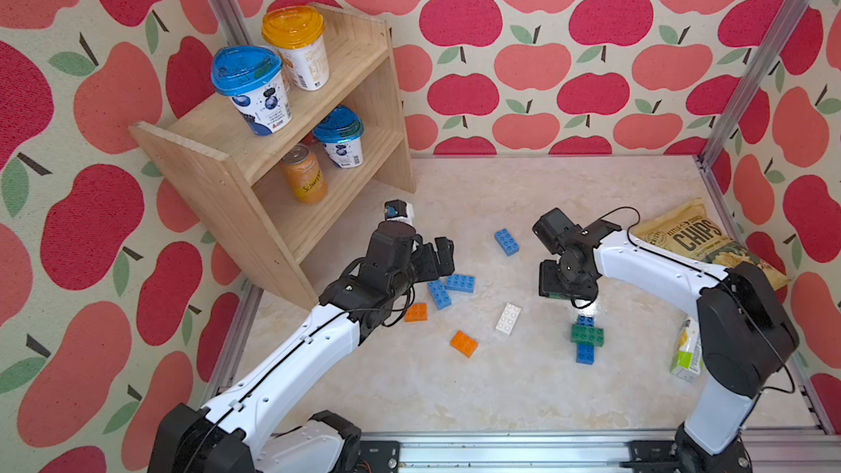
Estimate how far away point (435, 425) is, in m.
0.80
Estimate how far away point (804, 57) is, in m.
0.90
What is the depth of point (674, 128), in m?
1.20
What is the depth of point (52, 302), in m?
0.56
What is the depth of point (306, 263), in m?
0.80
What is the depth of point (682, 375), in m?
0.84
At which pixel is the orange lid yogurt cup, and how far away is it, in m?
(296, 29), 0.663 m
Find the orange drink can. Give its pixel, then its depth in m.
(305, 176), 0.799 m
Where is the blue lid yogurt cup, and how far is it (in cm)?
(256, 84), 59.6 cm
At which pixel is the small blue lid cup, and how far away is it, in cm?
(340, 131), 84.9 cm
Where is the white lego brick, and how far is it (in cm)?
(507, 323), 91.1 cm
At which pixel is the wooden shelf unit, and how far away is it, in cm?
(285, 203), 85.8 cm
